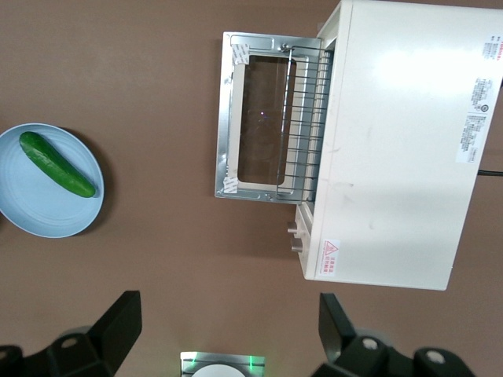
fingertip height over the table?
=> Approx. 44.7 centimetres
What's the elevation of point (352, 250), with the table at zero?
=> Approx. 20.7 centimetres
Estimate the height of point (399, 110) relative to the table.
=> Approx. 20.8 centimetres
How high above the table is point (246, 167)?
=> Approx. 0.0 centimetres
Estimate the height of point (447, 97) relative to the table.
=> Approx. 20.9 centimetres
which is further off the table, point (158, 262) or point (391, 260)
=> Point (391, 260)
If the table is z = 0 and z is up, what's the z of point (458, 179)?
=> Approx. 20.9 centimetres
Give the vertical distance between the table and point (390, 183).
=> Approx. 20.8 centimetres
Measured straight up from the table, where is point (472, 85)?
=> Approx. 21.0 centimetres
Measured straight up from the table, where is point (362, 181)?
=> Approx. 20.7 centimetres
